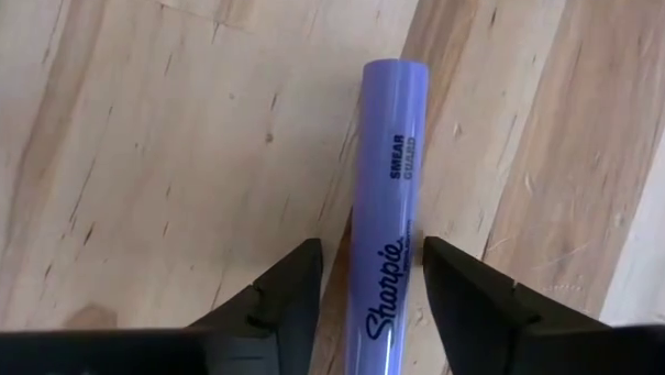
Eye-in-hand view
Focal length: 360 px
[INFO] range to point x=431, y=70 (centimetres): 10
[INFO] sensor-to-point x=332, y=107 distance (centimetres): 10
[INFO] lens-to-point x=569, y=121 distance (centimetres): 10
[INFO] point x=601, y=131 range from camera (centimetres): 10
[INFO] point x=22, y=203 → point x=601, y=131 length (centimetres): 17
